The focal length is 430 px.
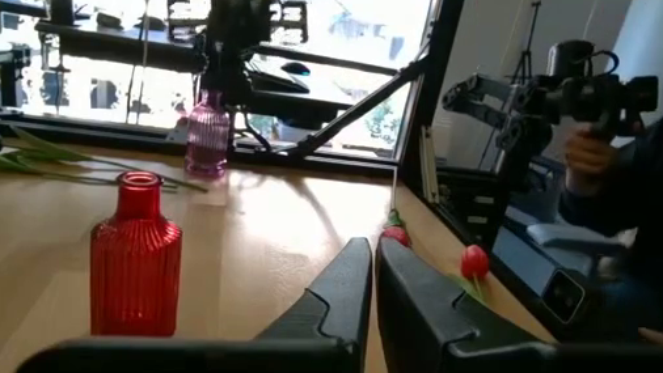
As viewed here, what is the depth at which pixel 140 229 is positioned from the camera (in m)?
0.286

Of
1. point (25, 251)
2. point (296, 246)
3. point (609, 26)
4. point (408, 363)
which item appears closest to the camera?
point (408, 363)

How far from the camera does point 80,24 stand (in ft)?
3.321

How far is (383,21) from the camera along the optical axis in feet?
11.426

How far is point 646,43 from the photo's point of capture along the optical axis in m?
2.737

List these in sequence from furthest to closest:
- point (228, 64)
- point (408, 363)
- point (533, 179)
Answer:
point (533, 179) → point (228, 64) → point (408, 363)

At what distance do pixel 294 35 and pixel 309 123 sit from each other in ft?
1.857

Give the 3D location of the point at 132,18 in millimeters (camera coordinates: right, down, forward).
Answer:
(-570, -482, 1209)

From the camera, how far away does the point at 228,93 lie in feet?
2.156

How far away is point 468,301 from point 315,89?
126.1 cm

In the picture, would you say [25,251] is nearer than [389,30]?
Yes

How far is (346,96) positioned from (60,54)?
73.0 cm

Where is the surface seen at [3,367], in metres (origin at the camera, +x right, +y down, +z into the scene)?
(-0.212, 0.117, 0.275)

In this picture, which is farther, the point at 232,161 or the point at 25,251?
the point at 232,161

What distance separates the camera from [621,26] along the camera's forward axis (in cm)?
295.6

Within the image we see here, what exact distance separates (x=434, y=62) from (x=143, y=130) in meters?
0.536

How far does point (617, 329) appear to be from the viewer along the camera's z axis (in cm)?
41.9

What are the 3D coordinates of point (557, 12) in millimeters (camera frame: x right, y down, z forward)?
(1757, -1355, 3237)

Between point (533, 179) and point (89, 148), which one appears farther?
point (533, 179)

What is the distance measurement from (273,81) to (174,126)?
1.251 feet

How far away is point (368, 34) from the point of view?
3495 mm

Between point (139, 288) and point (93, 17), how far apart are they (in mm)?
1078

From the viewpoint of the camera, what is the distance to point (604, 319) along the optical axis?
1.395ft
